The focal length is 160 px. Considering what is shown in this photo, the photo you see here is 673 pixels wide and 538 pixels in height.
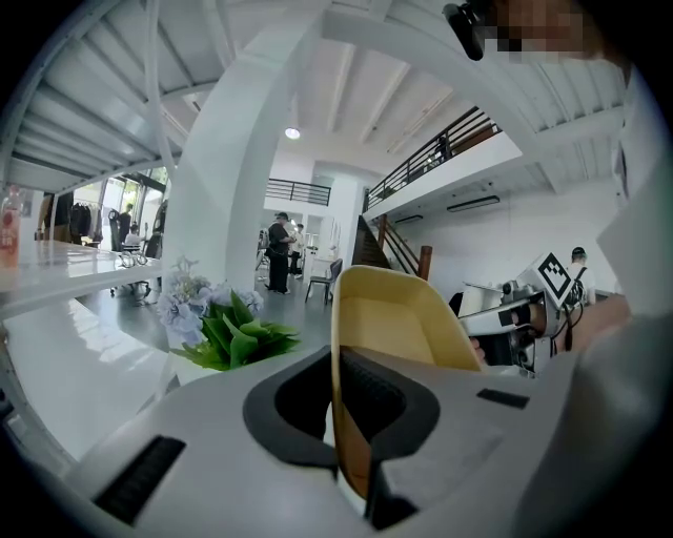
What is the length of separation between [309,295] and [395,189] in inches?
144.87

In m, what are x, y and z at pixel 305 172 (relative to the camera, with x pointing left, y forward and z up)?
(1.088, 5.064, 3.461)

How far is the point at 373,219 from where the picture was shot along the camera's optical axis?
4922 millimetres

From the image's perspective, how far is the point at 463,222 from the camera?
2.77m

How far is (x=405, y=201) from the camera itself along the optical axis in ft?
10.82

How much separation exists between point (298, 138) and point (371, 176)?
3029mm

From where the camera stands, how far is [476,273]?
2.45 meters

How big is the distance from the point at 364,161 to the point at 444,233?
158.65 inches

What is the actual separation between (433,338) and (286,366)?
140mm

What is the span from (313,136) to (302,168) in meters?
1.33

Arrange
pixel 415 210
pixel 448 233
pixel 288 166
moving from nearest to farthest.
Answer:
pixel 448 233 → pixel 415 210 → pixel 288 166

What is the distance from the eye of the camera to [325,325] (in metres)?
1.88

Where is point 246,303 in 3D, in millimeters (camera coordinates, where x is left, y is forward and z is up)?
(144, 233, -52)

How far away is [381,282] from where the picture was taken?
15.9 centimetres

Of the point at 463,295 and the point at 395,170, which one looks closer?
the point at 463,295

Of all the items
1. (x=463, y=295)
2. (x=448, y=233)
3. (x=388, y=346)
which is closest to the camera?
(x=388, y=346)

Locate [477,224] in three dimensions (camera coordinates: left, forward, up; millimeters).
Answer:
(-2774, 2461, 912)

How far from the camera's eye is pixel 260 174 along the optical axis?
443mm

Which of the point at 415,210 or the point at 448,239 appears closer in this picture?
the point at 448,239

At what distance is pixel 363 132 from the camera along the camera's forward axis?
4461 mm

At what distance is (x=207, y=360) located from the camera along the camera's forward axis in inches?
6.10

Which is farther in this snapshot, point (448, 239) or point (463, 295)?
point (448, 239)

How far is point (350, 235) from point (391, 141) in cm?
503.9
